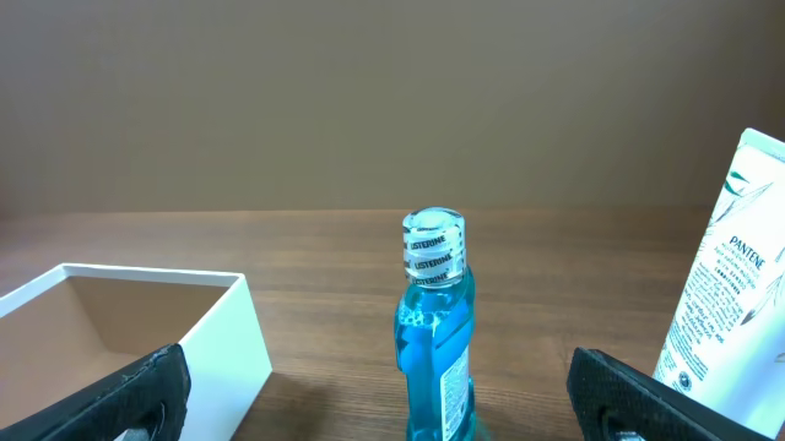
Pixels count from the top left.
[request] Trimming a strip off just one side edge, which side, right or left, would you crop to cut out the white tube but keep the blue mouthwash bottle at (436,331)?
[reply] right
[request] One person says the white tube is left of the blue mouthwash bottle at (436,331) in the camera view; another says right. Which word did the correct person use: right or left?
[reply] right
